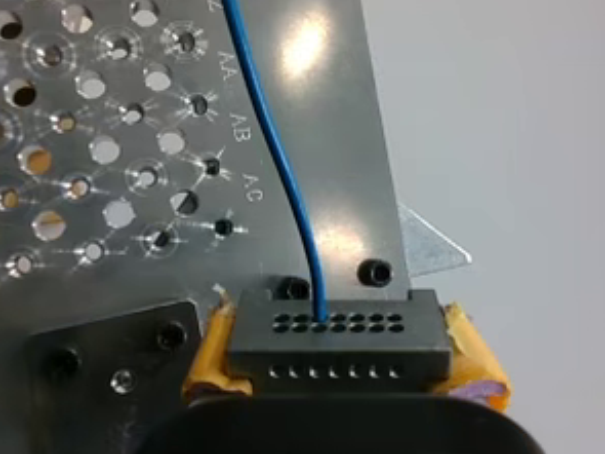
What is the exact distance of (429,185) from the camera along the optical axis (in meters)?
0.243

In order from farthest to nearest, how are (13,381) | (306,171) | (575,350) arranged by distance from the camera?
(575,350) → (306,171) → (13,381)

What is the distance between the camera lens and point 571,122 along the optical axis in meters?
0.262

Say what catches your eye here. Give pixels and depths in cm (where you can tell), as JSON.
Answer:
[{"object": "shiny metal table", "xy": [343, 132], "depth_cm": 21.3}, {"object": "dark connector", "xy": [339, 337]}]

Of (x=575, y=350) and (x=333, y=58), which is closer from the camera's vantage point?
(x=333, y=58)

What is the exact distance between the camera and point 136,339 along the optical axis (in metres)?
0.190

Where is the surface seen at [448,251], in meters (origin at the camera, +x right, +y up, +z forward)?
(0.057, -0.010, 0.241)

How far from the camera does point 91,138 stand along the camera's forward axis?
193mm

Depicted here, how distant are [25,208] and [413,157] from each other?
0.138 metres

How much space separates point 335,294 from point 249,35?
91 millimetres

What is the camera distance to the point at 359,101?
0.705 ft

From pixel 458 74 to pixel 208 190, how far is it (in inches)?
4.52

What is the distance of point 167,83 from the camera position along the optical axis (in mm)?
199

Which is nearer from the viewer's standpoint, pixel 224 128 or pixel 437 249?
pixel 224 128

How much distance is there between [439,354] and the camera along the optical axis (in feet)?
0.360

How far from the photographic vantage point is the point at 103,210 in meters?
0.193

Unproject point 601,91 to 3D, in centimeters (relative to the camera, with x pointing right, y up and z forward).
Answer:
(13.1, 5.9, 26.6)

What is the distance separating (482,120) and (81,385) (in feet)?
0.585
